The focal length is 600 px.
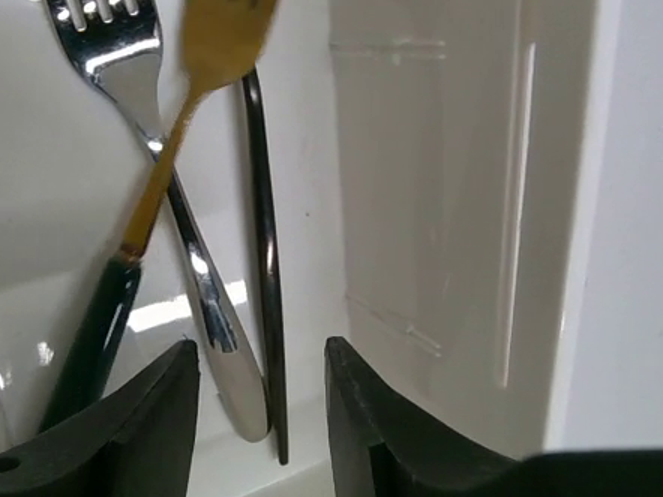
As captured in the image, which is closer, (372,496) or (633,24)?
(372,496)

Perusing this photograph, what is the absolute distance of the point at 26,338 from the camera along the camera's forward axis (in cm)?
16.2

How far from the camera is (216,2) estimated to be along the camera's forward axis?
6.25 inches

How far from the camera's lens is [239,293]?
0.195 m

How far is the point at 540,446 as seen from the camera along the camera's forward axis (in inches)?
6.19

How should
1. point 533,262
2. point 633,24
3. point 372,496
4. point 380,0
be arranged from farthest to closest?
point 633,24 → point 380,0 → point 533,262 → point 372,496

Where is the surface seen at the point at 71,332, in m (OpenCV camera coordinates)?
(-0.077, 0.025, 0.168)

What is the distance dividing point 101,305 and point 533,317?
11.5 centimetres

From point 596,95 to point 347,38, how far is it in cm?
8.0

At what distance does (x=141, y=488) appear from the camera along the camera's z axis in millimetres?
86

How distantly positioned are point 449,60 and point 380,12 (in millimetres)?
29

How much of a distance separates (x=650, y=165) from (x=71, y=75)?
0.887ft

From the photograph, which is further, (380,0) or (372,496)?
(380,0)

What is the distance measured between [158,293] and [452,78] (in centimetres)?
10.4

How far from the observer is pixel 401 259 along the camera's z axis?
0.613 ft

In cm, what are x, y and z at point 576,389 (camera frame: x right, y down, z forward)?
(13.4, 7.7, 33.2)

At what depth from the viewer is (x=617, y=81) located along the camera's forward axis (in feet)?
0.886

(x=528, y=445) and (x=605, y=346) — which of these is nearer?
(x=528, y=445)

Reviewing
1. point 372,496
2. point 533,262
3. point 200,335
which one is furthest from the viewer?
point 200,335

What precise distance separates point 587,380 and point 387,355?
178 mm

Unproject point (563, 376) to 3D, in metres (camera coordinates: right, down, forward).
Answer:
(0.057, 0.032, 0.150)

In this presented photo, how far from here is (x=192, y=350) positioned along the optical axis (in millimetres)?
134

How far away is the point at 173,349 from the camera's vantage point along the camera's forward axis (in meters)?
0.132
